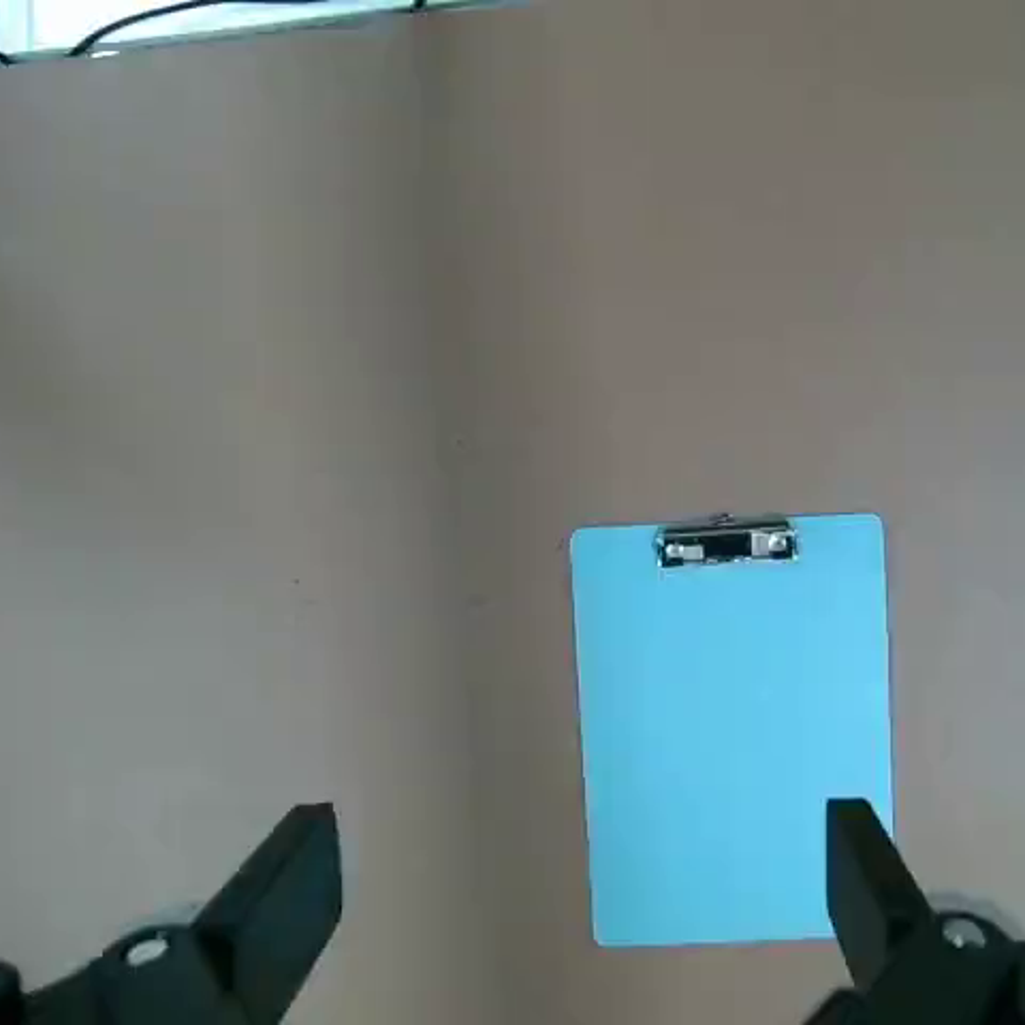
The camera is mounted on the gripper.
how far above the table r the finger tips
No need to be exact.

44 centimetres

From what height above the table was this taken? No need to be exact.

59 centimetres

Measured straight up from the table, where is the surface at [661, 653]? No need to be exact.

0 centimetres

